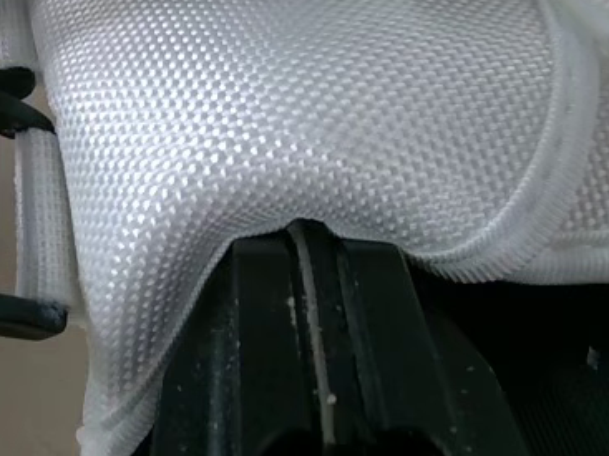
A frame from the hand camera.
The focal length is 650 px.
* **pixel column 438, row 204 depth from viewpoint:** 7.6 centimeters.
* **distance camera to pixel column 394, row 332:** 6.4 centimeters.
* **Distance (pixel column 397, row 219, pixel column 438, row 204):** 0.5 centimeters.
